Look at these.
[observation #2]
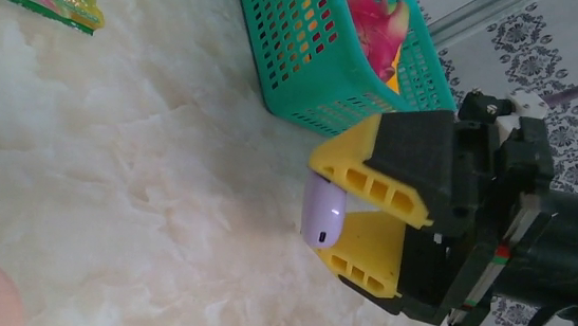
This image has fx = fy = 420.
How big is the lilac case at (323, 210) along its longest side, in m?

0.03

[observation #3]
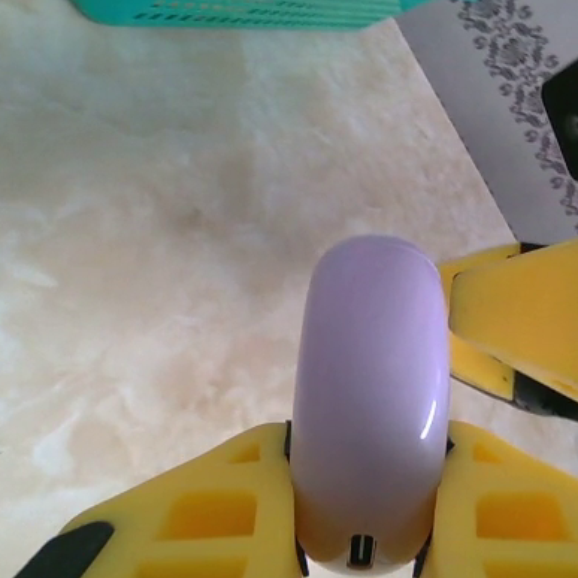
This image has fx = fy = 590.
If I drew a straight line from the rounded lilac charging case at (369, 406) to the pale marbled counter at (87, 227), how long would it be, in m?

0.21

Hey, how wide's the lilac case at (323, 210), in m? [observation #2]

0.02

